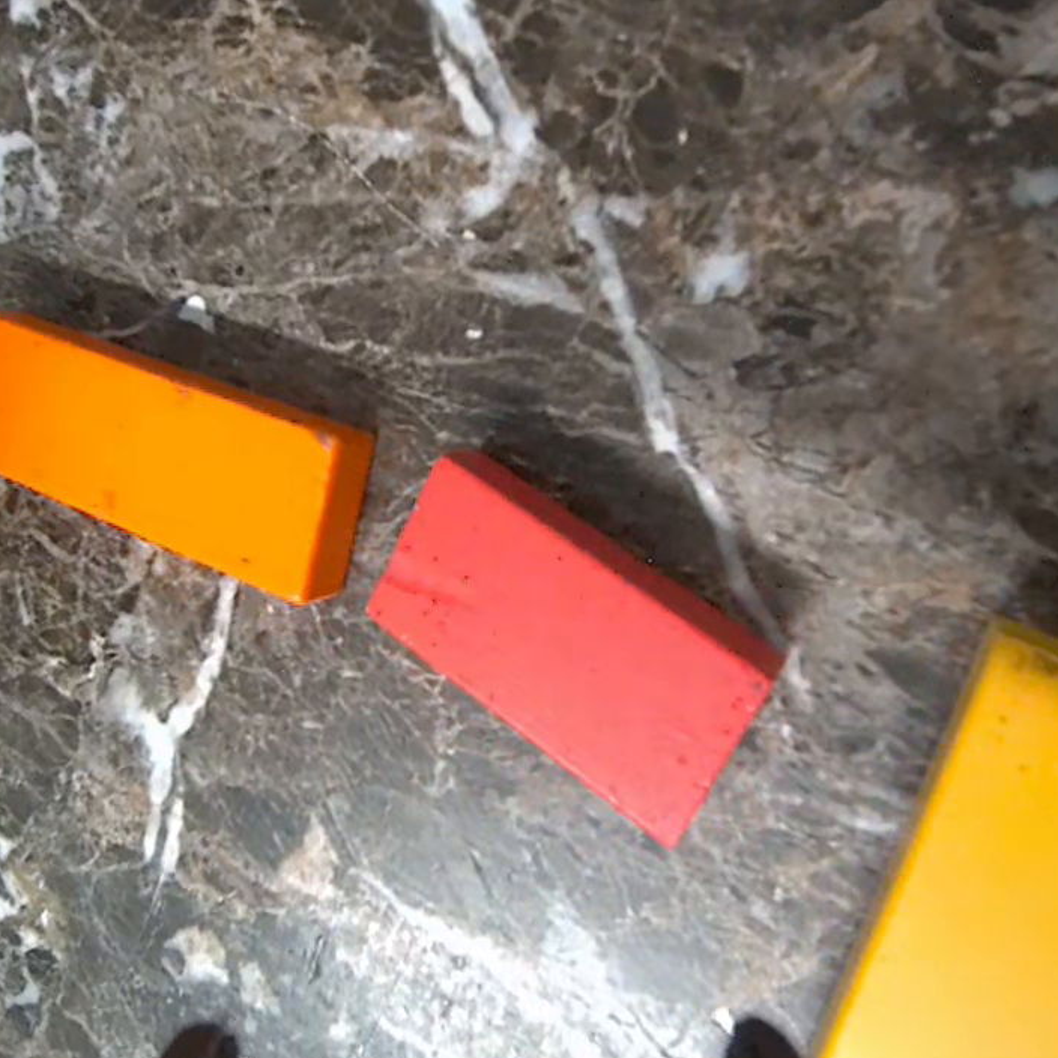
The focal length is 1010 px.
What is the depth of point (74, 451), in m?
0.194
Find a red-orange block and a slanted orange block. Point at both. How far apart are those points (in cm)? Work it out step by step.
Red-orange block: at (571, 639), depth: about 15.5 cm
Slanted orange block: at (181, 457), depth: about 18.4 cm
Difference in the image plane: about 7.3 cm
Depth difference = 18.4 - 15.5 = 2.9 cm
Straight-line distance = sqrt(difference in the image plane^2 + depth difference^2) = sqrt(7.3^2 + 2.9^2) = 7.9 cm
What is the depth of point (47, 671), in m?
0.221
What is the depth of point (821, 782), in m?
0.155
